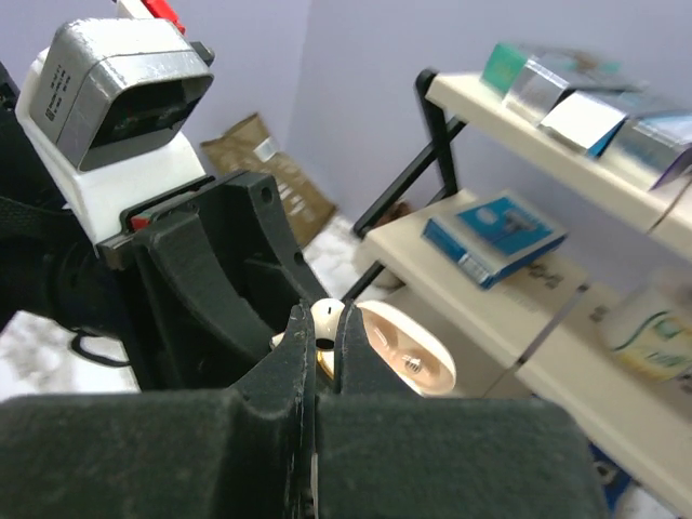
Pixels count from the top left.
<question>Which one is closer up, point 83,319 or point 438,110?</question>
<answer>point 83,319</answer>
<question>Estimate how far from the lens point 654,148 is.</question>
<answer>32.7 centimetres</answer>
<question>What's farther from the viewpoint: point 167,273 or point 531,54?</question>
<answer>point 531,54</answer>
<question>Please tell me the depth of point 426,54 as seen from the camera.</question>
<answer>69.8 centimetres</answer>
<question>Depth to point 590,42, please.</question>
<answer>54.4 centimetres</answer>
